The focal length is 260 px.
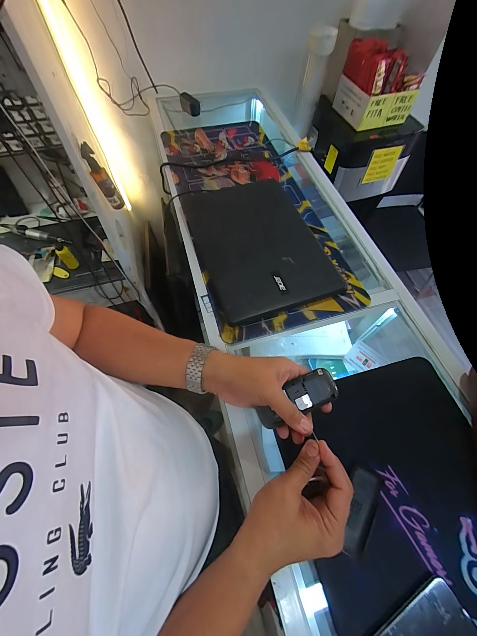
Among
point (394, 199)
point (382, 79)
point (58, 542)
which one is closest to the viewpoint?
point (58, 542)

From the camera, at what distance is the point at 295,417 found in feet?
0.977

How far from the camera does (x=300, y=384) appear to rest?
334 millimetres

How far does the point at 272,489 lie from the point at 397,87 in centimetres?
114.9

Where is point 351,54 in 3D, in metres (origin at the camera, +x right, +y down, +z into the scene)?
(0.350, -0.815, 0.801)

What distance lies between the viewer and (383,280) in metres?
0.537

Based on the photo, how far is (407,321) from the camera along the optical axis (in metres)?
0.509

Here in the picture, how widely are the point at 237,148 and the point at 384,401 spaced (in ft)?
2.366

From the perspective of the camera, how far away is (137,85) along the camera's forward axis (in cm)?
81.5

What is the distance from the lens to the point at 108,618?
18.7 cm

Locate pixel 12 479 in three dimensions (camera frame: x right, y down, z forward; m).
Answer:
(-0.131, 0.094, 0.151)

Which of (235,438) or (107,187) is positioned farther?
(107,187)

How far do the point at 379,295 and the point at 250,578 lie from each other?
48.3 cm

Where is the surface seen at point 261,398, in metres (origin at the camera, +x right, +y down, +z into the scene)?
(0.027, 0.093, 0.299)

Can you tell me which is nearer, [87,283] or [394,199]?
[87,283]

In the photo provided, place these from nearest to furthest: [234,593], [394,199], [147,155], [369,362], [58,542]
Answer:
[58,542] < [234,593] < [369,362] < [147,155] < [394,199]

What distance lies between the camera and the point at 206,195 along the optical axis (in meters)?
0.602

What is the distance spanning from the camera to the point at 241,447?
0.383 meters

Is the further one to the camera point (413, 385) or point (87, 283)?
point (87, 283)

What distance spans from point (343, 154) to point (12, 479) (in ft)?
3.704

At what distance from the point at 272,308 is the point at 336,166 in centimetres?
76.3

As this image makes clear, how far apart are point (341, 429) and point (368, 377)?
0.103m

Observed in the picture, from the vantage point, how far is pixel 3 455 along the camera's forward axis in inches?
5.89
